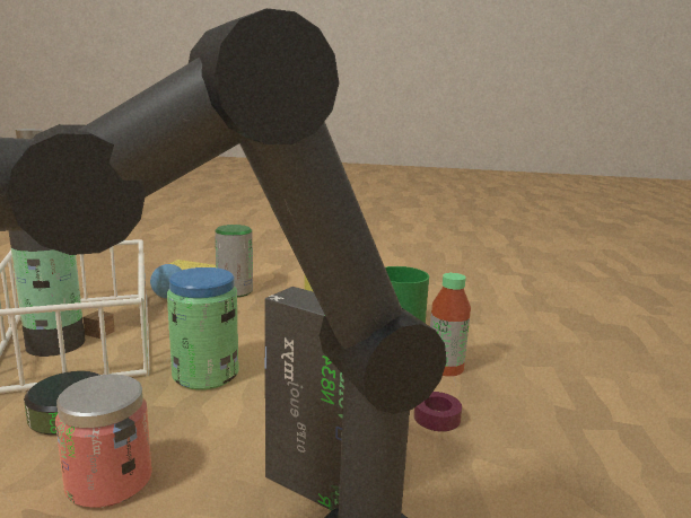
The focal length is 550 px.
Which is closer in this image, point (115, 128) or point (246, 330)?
point (115, 128)

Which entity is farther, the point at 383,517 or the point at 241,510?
the point at 241,510

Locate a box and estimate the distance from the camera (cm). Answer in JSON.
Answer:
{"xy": [302, 400], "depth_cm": 48.3}

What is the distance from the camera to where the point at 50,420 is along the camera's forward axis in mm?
575

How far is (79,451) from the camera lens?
1.525 ft

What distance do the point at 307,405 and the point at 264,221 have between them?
1.13 m

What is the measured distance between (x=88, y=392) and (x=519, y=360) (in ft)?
1.88

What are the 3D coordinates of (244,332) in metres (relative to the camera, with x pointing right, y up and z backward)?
(-0.157, -0.114, -0.851)

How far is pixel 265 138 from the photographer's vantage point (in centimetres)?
26.7

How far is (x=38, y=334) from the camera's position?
742mm

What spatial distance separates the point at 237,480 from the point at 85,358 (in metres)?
0.34

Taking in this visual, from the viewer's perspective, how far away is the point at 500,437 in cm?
61.2

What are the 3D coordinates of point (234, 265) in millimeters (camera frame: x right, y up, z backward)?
(-197, -12, -968)

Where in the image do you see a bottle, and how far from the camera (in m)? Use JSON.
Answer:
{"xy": [452, 321], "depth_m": 0.718}

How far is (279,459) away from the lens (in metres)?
0.52

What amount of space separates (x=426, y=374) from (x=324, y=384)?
5.17 inches

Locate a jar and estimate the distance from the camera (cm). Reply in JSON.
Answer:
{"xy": [203, 327], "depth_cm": 65.4}

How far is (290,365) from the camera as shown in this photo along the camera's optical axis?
480 millimetres

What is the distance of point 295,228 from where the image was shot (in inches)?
12.22

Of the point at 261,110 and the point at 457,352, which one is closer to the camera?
the point at 261,110
